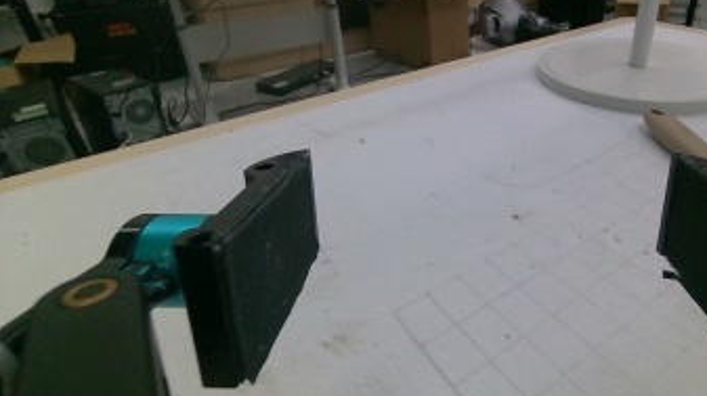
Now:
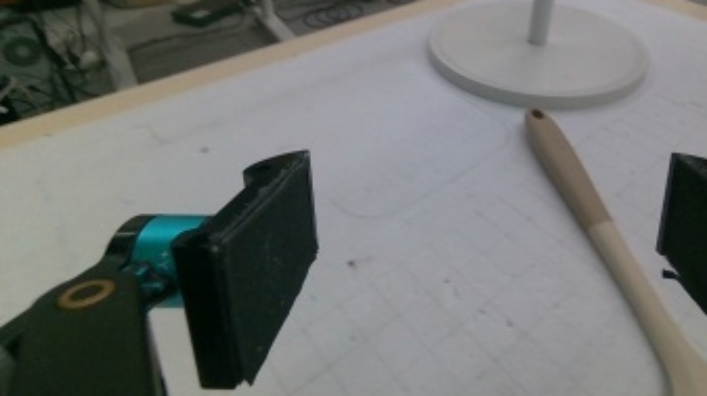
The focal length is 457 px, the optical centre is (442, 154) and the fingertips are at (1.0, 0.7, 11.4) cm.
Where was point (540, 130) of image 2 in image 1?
[662, 124]
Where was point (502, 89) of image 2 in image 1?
[617, 97]
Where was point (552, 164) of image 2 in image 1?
[681, 148]
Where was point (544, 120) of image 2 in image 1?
[665, 116]
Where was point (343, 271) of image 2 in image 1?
[509, 222]
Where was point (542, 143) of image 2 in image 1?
[666, 133]
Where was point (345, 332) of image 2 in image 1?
[526, 261]
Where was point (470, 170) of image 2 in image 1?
[603, 156]
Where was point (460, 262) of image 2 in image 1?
[614, 218]
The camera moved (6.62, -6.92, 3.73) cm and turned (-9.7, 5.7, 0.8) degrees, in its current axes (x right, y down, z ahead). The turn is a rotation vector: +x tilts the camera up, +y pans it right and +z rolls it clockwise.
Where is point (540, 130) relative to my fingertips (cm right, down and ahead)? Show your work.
In image 1: (662, 124)
Lens distortion: small
Without the rotation = (662, 124) rotated by (9.7, -5.7, -0.8) degrees = (612, 45)
Parallax in y = 45 - 130 = -85 px
Pixels from centre = 45 - 154 = -109 px
Depth = (focal length × move down - pixels from centre × move ahead) / parallax = (457 × (-6.92) - (-109) × 3.73) / (-85) = (-3162.44 - (-406.57)) / (-85) = -2755.87 / (-85) = 32.4 cm
Right of the camera = (x - centre x) × depth / focal length = (540 - 442) × 32.4 / 457 = 6.9 cm
Down from the camera = (y - centre y) × depth / focal length = (130 - 154) × 32.4 / 457 = -1.7 cm
From the fingertips = (right, down, depth) - fingertips = (6.9, -1.7, 32.4) - (1.0, 0.7, 11.4) = (5.9, -2.4, 21.0) cm
Would the fingertips close on that exact spot? no
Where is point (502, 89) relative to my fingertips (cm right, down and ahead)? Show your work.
In image 1: (617, 97)
Lens distortion: small
Without the rotation = (617, 97) rotated by (9.7, -5.7, -0.8) degrees = (570, 17)
Parallax in y = 17 - 89 = -72 px
Pixels from centre = 17 - 154 = -137 px
Depth = (focal length × move down - pixels from centre × move ahead) / parallax = (457 × (-6.92) - (-137) × 3.73) / (-72) = (-3162.44 - (-511.01)) / (-72) = -2651.43 / (-72) = 36.8 cm
Right of the camera = (x - centre x) × depth / focal length = (502 - 442) × 36.8 / 457 = 4.8 cm
Down from the camera = (y - centre y) × depth / focal length = (89 - 154) × 36.8 / 457 = -5.2 cm
From the fingertips = (right, down, depth) - fingertips = (4.8, -5.2, 36.8) - (1.0, 0.7, 11.4) = (3.8, -5.9, 25.4) cm
Would the fingertips close on that exact spot? no
